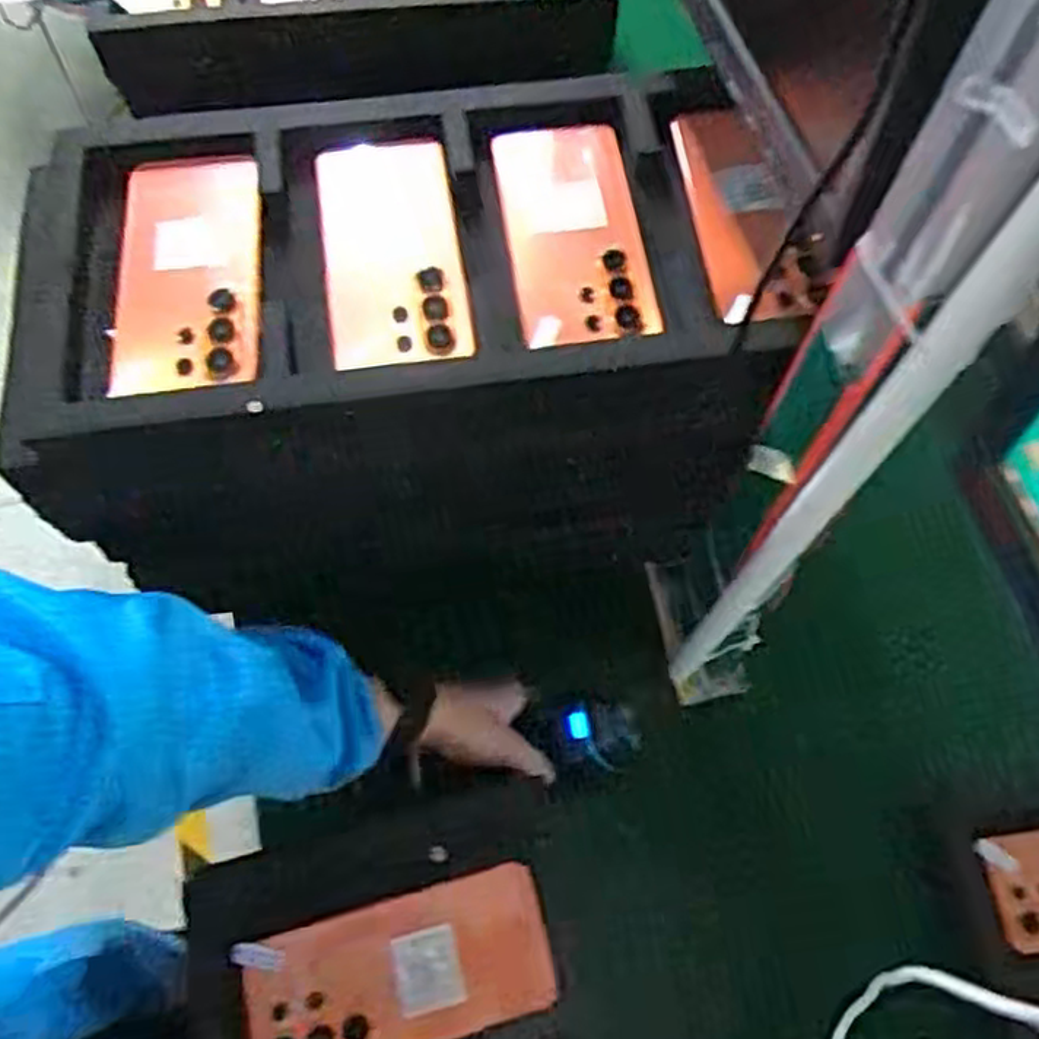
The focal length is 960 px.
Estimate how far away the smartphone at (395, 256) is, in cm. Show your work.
Edge pixels: (380, 142), (405, 365)
Physical size across the view: about 13.4 cm
Size in pixels = sqrt((405 - 380)^2 + (365 - 142)^2) = 224 px
Distance = focal length * physical size / size in pixels = 960 * 13.4 / 224 = 57.4 cm
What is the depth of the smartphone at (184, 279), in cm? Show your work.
Edge pixels: (191, 159), (182, 391)
Physical size across the view: about 13.5 cm
Size in pixels = sqrt((191 - 182)^2 + (391 - 159)^2) = 232 px
Distance = focal length * physical size / size in pixels = 960 * 13.5 / 232 = 55.9 cm
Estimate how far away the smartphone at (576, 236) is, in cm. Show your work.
Edge pixels: (556, 127), (594, 343)
Physical size across the view: about 13.3 cm
Size in pixels = sqrt((594 - 556)^2 + (343 - 127)^2) = 219 px
Distance = focal length * physical size / size in pixels = 960 * 13.3 / 219 = 58.3 cm
